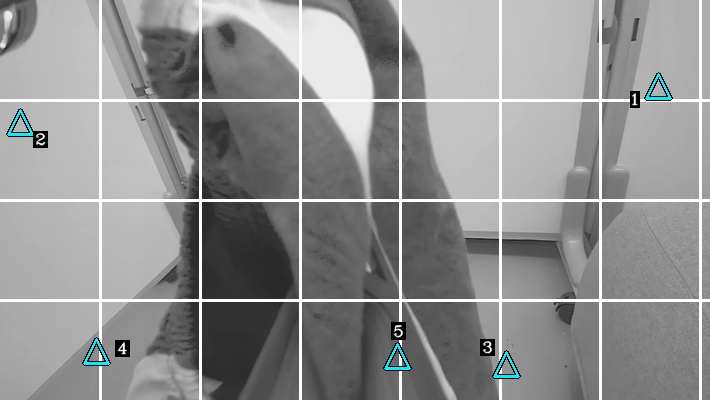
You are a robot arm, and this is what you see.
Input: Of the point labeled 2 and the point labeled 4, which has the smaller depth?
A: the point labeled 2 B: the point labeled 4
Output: A: the point labeled 2
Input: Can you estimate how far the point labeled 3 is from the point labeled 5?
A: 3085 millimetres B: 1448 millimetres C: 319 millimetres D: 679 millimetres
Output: D: 679 millimetres
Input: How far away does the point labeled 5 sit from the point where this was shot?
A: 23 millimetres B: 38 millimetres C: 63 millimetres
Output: C: 63 millimetres
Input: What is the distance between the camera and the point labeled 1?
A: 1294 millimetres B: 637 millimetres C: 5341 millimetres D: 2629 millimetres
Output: B: 637 millimetres
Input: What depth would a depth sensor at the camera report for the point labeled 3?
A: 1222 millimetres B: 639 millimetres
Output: B: 639 millimetres
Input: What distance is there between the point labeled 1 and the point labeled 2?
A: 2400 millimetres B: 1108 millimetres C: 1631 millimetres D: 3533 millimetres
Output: B: 1108 millimetres
